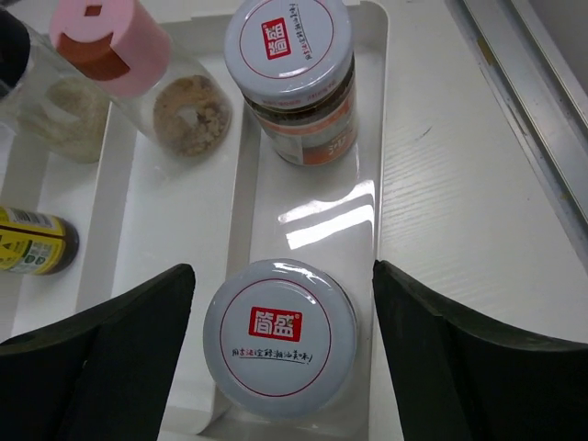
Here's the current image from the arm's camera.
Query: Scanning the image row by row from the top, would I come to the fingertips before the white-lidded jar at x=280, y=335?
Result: Yes.
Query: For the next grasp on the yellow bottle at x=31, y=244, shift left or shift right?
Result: Left, that's it.
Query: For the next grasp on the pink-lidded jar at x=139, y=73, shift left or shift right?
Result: Left, that's it.
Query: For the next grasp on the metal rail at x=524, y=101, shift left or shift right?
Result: Right, that's it.
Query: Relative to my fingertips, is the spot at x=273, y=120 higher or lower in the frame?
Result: The spot at x=273, y=120 is higher in the frame.
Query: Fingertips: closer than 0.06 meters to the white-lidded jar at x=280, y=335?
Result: Yes
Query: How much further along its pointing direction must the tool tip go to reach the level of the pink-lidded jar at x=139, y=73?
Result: 94 millimeters along the approach axis.
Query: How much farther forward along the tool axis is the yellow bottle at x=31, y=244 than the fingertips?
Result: Something like 57 millimeters.
